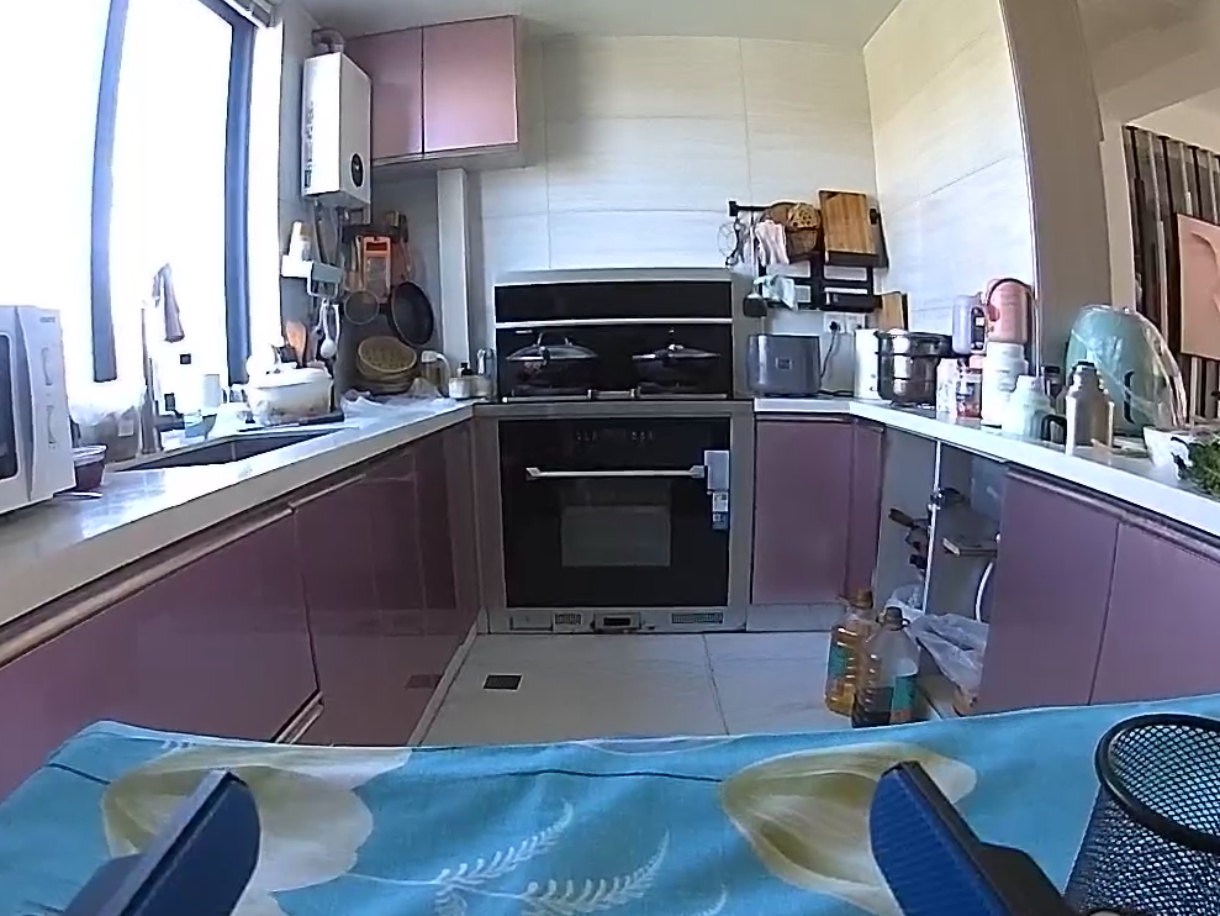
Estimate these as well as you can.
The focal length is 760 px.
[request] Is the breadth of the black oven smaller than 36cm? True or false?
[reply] false
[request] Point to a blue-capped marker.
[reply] The camera can't see the blue-capped marker from here.
